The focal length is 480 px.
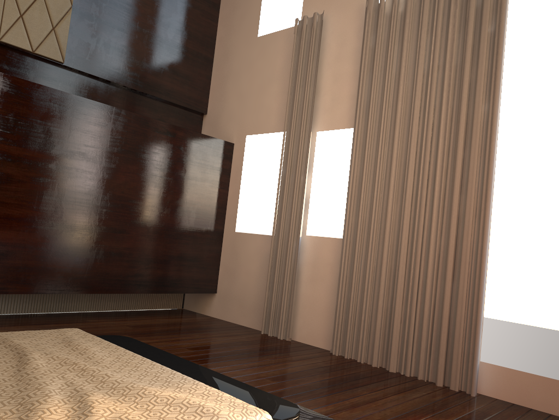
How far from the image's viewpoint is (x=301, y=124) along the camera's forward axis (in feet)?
16.5

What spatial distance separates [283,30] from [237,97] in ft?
3.08

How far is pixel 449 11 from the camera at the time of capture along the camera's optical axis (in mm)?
4054

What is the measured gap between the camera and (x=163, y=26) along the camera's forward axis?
5693 mm

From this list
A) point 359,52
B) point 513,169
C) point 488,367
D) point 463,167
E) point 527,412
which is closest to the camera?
point 527,412

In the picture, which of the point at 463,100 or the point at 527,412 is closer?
the point at 527,412

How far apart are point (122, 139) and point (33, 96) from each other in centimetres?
87

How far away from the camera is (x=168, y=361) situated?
231 centimetres

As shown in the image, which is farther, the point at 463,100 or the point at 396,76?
the point at 396,76

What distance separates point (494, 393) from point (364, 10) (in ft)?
11.7

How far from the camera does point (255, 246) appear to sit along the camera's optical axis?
5341 mm

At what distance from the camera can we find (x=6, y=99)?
13.0ft

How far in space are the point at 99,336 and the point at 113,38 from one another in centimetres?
372

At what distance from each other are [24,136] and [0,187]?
0.47 meters

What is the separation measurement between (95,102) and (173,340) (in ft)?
7.53

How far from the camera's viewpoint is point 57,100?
425 centimetres

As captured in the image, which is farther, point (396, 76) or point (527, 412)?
point (396, 76)

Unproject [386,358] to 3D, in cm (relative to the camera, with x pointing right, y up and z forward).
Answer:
(90, -125, 407)

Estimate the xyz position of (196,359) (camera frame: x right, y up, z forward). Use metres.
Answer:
(-0.63, -1.13, 3.67)

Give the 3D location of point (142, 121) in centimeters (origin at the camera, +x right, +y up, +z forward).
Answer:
(-138, 89, 487)

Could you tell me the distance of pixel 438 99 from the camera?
4.04 m

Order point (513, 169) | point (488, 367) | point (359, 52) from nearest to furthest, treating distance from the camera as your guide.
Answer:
point (488, 367) → point (513, 169) → point (359, 52)

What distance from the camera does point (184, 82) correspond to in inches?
234
